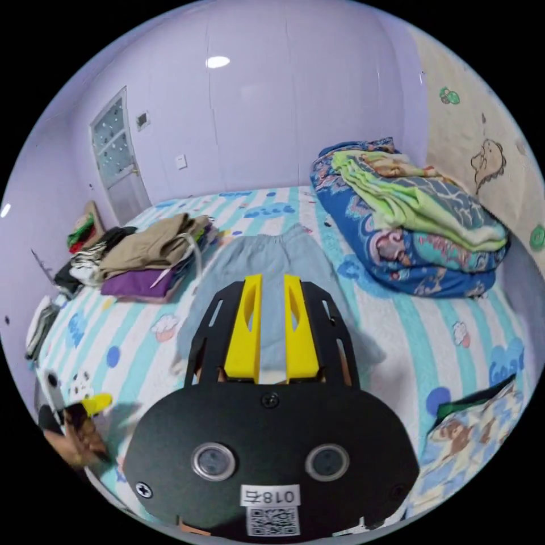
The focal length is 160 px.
How far from the camera would you say the spot at pixel 356,150 is, in centimeters? Reply in plain English.
The spot at pixel 356,150 lies at roughly 64.6cm from the camera.
Of the spot at pixel 362,375 and the spot at pixel 182,316, which has the smaller depth? Reply in plain English.
Comparing the spot at pixel 362,375 with the spot at pixel 182,316, the nearer to the camera is the spot at pixel 362,375.
How much distance separates the camera from the spot at pixel 380,185, in centimeters? Reply in plain English.
The distance from the camera to the spot at pixel 380,185 is 32.1cm.
Does the spot at pixel 212,179 sit beyond the 80cm mark from the camera? Answer yes or no.
Yes
Check which of the spot at pixel 264,188 and the spot at pixel 235,369 is farther from the camera. Reply in plain English.
Comparing the spot at pixel 235,369 and the spot at pixel 264,188, the more distant object is the spot at pixel 264,188.
Length of the straight line joining the spot at pixel 182,316 and the spot at pixel 264,188, in centimeters? Reply in plain English.
The estimated distance from the spot at pixel 264,188 to the spot at pixel 182,316 is 105.7cm.
What is the direct line distance between the spot at pixel 380,185 and the spot at pixel 362,375, in centimeters? Reply in plain English.
The distance from the spot at pixel 380,185 to the spot at pixel 362,375 is 43.6cm.
